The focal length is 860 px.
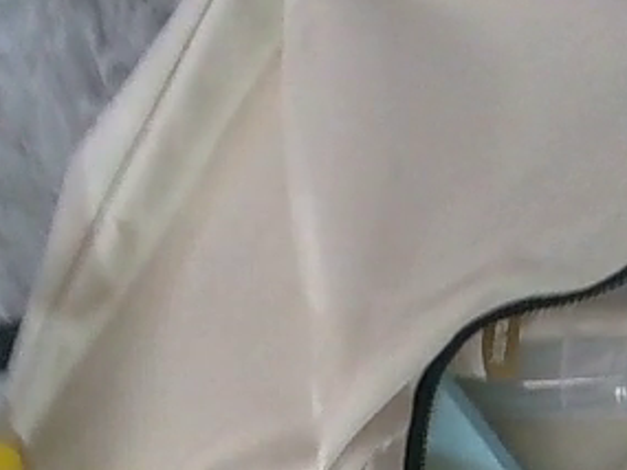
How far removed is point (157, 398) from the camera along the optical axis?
0.253 metres

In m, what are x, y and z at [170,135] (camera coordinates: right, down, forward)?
(-0.048, -0.033, 0.297)

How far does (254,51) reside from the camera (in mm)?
286

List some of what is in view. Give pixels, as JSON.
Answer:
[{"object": "clear plastic box", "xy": [586, 365]}]

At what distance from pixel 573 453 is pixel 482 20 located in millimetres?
112

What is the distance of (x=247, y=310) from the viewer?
24.8 centimetres

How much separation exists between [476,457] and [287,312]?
71 mm

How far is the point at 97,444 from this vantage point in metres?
0.258

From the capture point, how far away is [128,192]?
0.938 ft

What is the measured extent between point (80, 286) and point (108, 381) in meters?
0.035

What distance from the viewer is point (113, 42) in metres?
0.413

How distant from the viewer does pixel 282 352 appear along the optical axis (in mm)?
233

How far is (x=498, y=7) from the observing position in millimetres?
229

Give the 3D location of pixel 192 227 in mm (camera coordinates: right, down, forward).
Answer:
(-39, -2, 279)

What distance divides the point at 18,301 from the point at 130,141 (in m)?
0.147
